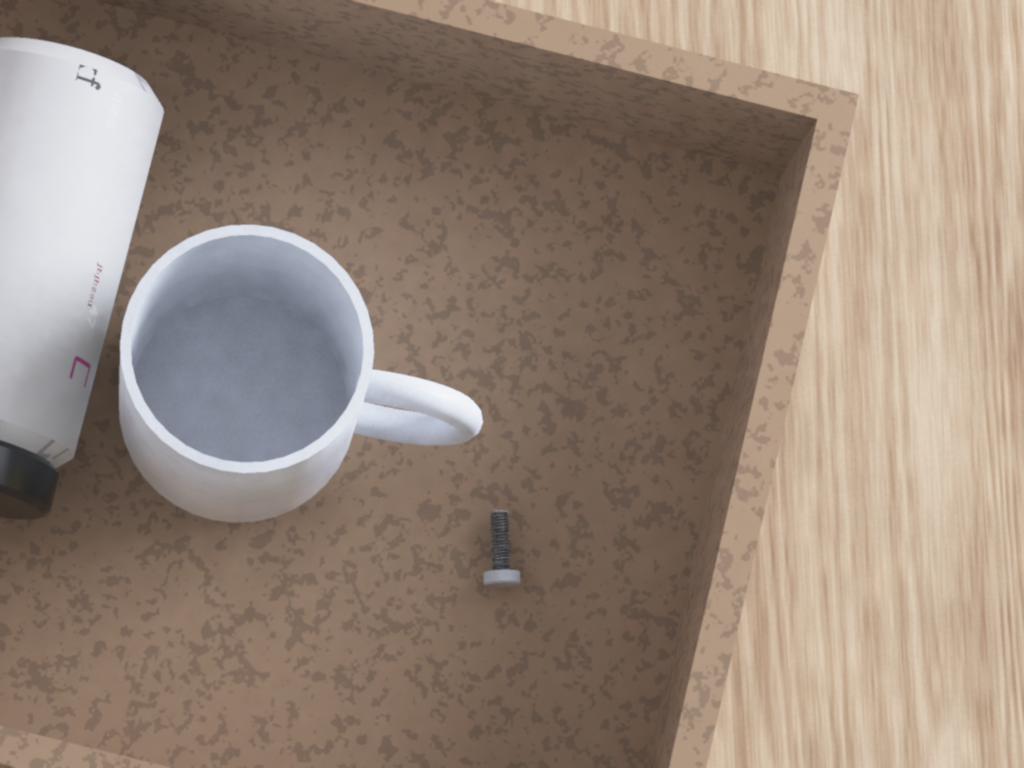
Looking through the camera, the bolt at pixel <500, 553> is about 1.37 m away.
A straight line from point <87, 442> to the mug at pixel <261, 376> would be 0.06 m long.
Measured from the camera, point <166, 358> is 1.38 m away.
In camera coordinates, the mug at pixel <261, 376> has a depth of 1.38 m.
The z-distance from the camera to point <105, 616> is 1.36 m.
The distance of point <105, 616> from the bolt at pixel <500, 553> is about 0.12 m.
